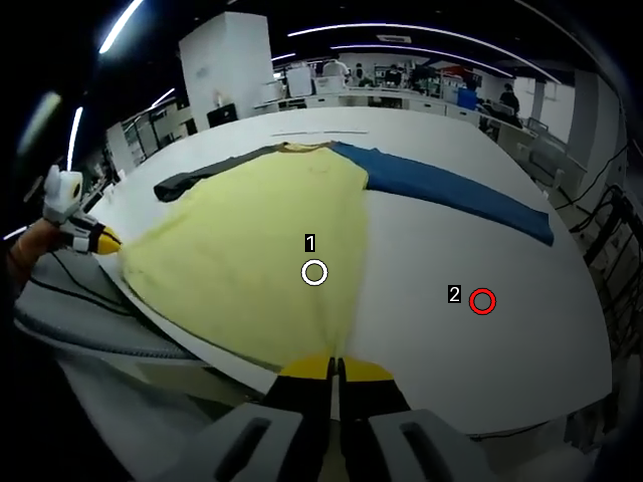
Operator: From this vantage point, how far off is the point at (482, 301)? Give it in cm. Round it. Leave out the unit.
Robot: 15
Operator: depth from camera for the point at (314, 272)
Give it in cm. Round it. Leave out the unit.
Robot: 18
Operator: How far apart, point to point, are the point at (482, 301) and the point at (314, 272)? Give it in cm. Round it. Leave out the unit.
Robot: 15
